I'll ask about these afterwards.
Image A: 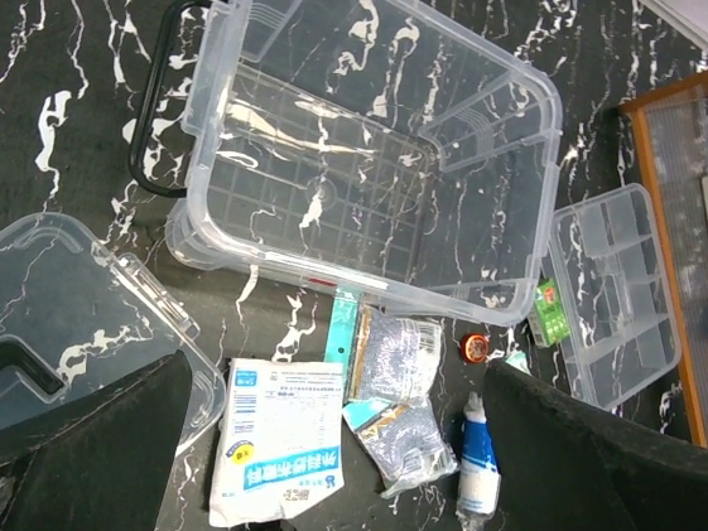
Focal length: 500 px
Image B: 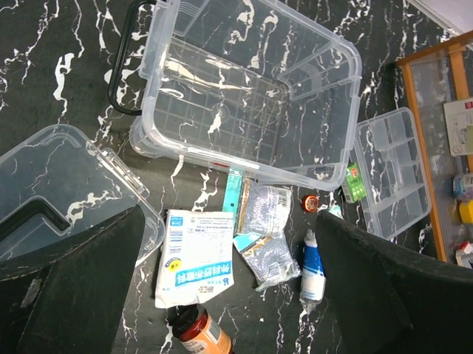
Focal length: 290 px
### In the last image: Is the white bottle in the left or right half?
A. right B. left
A. right

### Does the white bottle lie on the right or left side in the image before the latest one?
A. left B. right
B. right

